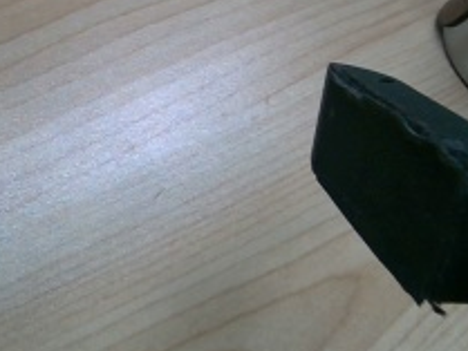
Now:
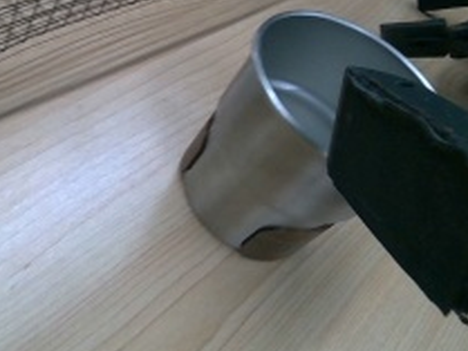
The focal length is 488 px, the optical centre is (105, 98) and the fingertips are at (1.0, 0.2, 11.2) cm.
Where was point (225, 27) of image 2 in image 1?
out of view
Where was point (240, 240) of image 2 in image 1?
out of view
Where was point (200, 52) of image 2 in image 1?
out of view
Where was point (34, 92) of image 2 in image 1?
out of view
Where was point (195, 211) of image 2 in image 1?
[461, 76]
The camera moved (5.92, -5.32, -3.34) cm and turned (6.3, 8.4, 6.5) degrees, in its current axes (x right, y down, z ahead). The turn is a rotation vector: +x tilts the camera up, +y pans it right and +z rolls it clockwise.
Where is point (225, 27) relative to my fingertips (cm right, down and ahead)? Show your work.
Match in image 1: out of view, so can't triangulate
Depth by eye ≈ 31.8 cm
Right of the camera = (x - centre x) * depth / focal length = (225 - 105) * 31.8 / 488 = 7.8 cm
Down from the camera = (y - centre y) * depth / focal length = (27 - 98) * 31.8 / 488 = -4.6 cm
Offset = (right, down, depth) - fingertips = (7.8, -4.6, 31.8) - (1.0, 0.2, 11.2) = (6.8, -4.8, 20.6) cm
Between the fingers? no
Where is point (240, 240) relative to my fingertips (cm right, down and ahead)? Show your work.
Match in image 1: out of view, so can't triangulate
Depth by eye ≈ 21.0 cm
Right of the camera = (x - centre x) * depth / focal length = (240 - 105) * 21.0 / 488 = 5.8 cm
Down from the camera = (y - centre y) * depth / focal length = (240 - 98) * 21.0 / 488 = 6.1 cm
Offset = (right, down, depth) - fingertips = (5.8, 6.1, 21.0) - (1.0, 0.2, 11.2) = (4.8, 5.9, 9.8) cm
Between the fingers? no
